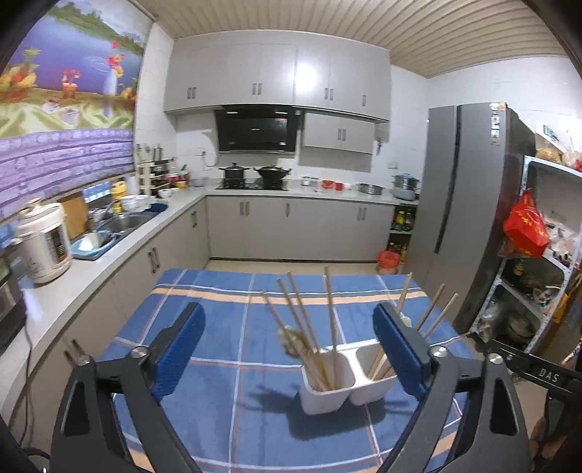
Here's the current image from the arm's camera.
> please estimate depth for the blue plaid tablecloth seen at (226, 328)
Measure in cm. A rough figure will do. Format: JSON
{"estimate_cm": 45}
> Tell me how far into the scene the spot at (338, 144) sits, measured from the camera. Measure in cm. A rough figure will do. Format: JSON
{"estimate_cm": 220}
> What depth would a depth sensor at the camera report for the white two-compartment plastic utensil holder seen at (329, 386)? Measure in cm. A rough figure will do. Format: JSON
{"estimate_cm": 28}
